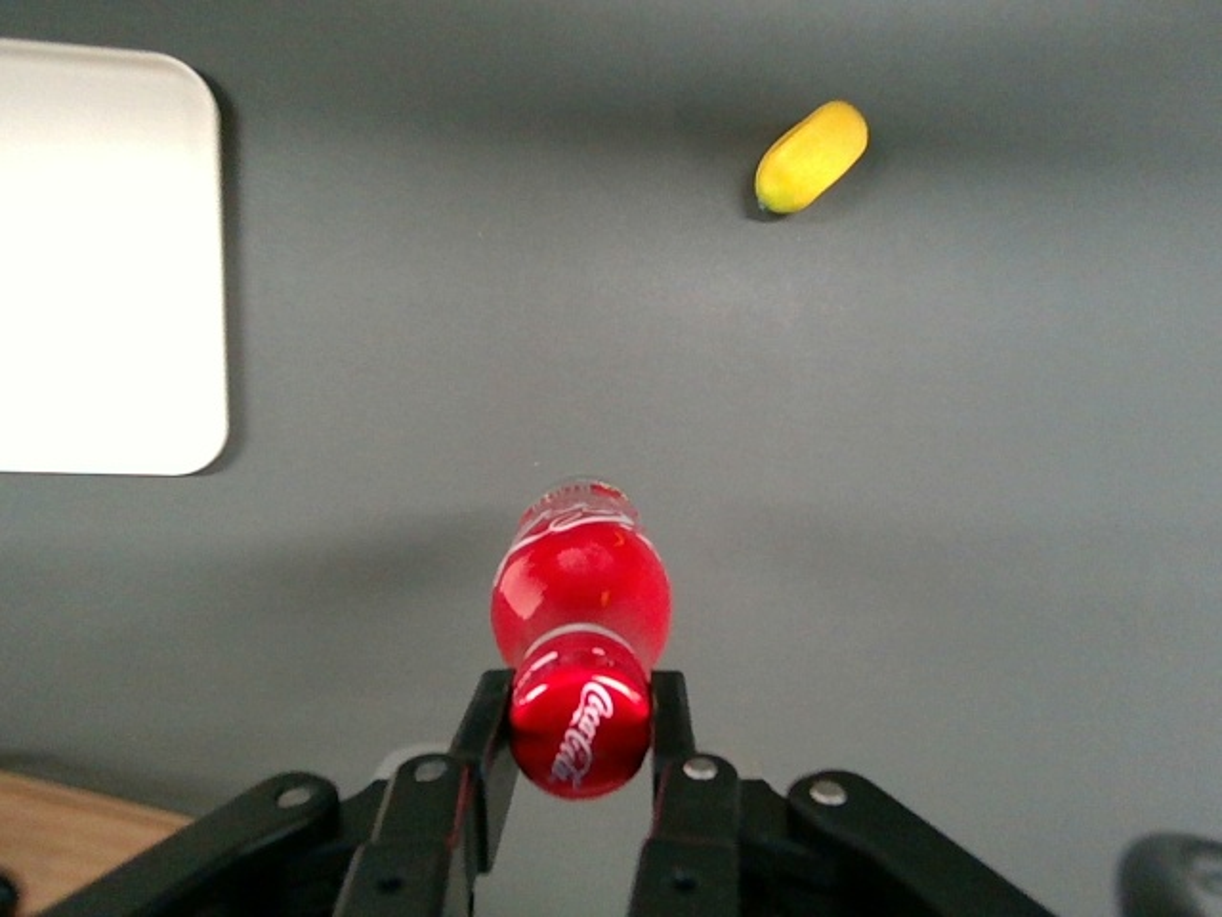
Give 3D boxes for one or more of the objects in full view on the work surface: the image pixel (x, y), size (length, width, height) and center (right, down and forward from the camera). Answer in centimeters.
1. yellow mango: [808, 159], [8.0, 4.3, 4.8], [12.9, -19.9, 49.2] cm

